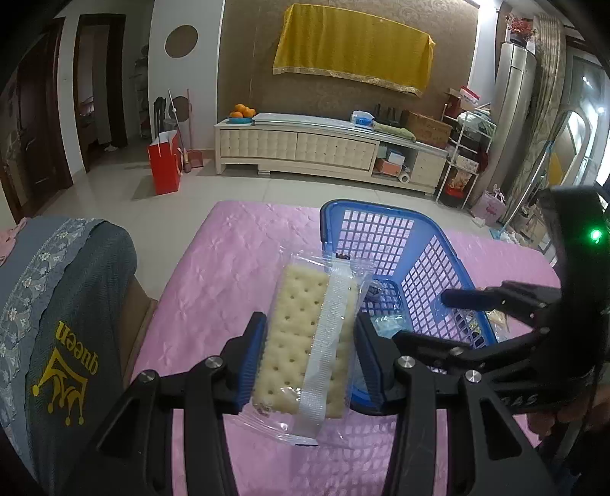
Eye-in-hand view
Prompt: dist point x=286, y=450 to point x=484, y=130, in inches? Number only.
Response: 79.3

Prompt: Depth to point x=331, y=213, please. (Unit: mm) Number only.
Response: 300

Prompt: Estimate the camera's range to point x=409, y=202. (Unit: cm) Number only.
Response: 154.6

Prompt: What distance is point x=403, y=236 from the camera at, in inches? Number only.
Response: 13.2

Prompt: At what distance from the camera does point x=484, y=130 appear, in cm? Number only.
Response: 117.9

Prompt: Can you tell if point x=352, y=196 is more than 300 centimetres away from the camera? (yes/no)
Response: No.

